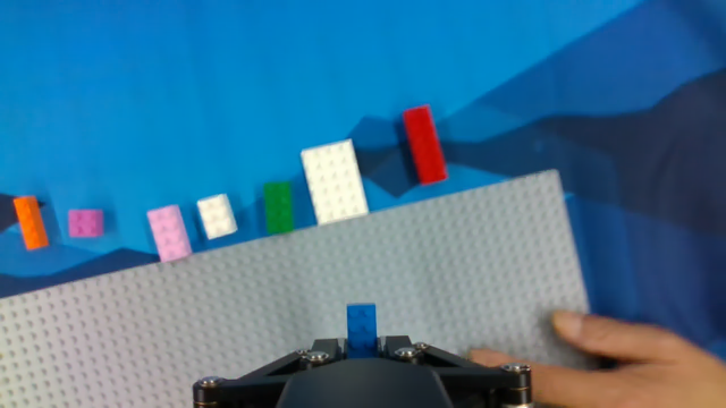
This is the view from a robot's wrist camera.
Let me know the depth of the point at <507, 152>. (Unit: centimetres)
32.7 cm

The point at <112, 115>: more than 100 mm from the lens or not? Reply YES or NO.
YES

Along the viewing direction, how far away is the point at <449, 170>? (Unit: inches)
12.9 in

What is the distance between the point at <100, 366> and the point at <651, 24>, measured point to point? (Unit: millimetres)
410 mm

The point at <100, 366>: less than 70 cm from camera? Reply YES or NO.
YES

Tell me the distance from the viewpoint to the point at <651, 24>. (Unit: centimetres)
32.5 cm

